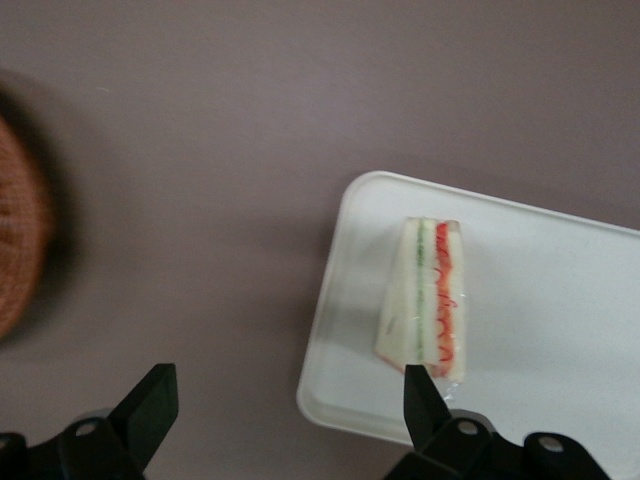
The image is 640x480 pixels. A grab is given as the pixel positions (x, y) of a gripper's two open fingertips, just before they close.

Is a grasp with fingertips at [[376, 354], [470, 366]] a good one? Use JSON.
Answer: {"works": true}

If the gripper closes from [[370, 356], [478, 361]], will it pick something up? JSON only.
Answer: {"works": true}

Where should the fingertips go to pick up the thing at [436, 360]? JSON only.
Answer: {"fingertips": [[388, 379], [481, 330]]}

